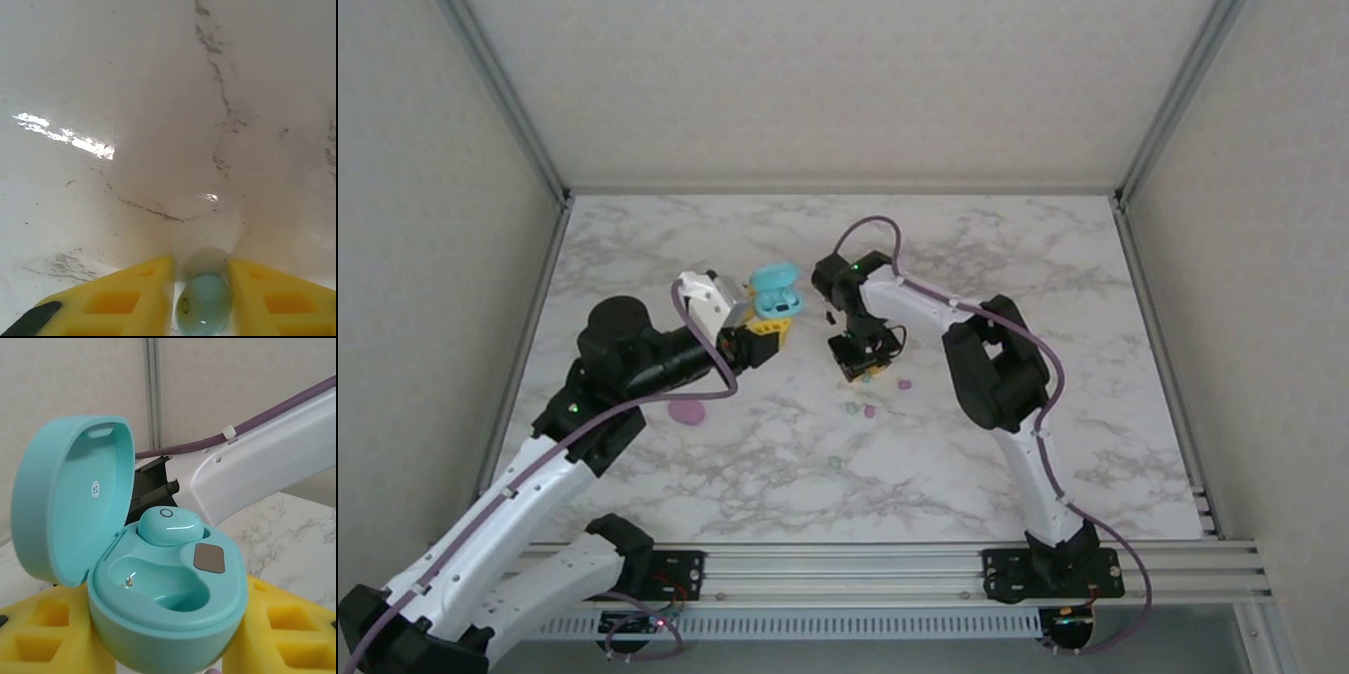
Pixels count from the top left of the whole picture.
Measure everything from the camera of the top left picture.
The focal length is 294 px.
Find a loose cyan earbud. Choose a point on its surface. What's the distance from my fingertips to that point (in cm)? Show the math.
Where the fingertips would meet: at (206, 267), depth ~ 9.4 cm
Loose cyan earbud: at (204, 303), depth ~ 8.3 cm
Ahead = object depth - fingertip depth = 8.3 - 9.4 = -1.1 cm
Right of the fingertips ~ -0.1 cm
Down from the fingertips ~ 0.6 cm
Distance = sqrt(ahead**2 + right**2 + down**2) = sqrt((-1.1)**2 + (-0.1)**2 + 0.6**2) = 1.3 cm
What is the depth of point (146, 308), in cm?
6.1
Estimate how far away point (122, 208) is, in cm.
8.1
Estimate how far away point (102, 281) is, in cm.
7.3
